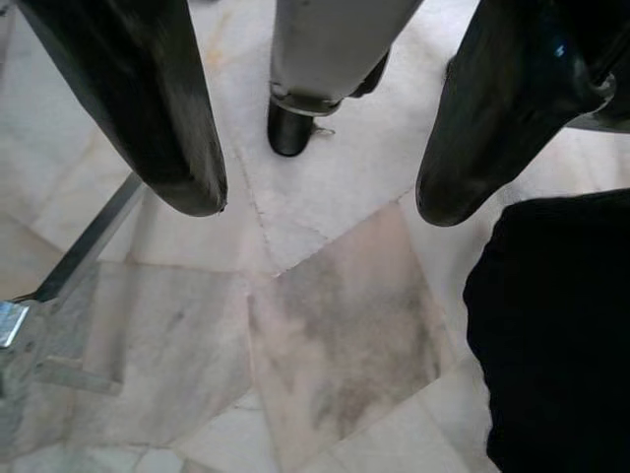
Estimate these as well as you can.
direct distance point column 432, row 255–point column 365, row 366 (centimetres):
22.0
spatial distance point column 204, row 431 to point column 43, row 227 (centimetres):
42.0
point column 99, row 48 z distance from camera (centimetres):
7.5
